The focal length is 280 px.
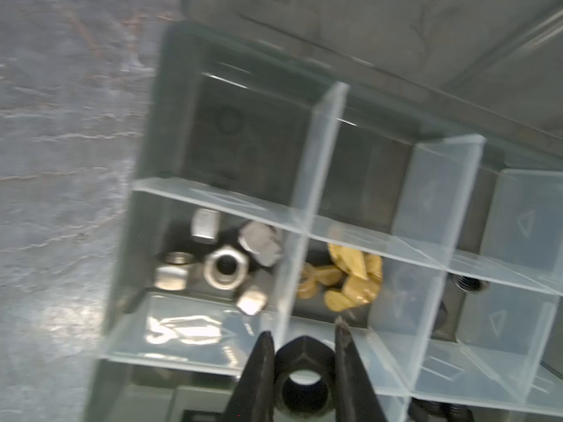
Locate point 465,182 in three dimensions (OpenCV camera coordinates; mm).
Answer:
(92, -14, 132)

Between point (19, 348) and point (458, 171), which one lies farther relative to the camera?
point (19, 348)

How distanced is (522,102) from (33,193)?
31.7 cm

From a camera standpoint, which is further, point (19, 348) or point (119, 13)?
point (19, 348)

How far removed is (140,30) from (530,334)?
0.900ft

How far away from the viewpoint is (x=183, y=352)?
0.13 metres

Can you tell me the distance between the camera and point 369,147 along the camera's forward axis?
0.18 metres

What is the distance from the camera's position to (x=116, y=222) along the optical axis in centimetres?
16.9

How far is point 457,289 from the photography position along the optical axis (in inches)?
7.99

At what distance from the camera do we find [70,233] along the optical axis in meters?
0.17

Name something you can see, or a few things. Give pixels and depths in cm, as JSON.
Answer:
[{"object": "containers", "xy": [319, 157], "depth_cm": 12.4}, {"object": "black nut", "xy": [304, 354], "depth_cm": 8.7}]

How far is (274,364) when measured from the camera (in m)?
0.09

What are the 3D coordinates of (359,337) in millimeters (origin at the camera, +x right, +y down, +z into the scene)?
(53, 78, 188)

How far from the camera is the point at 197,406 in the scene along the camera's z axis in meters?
0.18

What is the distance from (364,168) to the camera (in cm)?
17.9

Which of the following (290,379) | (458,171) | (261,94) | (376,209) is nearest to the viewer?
(290,379)

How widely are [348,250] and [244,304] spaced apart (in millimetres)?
67

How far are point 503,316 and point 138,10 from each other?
0.28 metres
